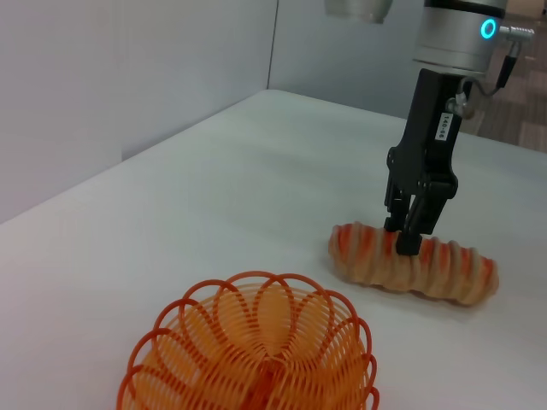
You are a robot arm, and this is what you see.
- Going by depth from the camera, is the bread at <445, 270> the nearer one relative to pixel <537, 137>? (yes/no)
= yes
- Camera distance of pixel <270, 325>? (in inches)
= 14.1
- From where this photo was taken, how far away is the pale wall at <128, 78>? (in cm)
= 55.2
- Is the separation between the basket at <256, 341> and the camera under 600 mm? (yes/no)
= yes
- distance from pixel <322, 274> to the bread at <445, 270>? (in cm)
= 9.9
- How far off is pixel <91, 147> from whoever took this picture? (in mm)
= 534
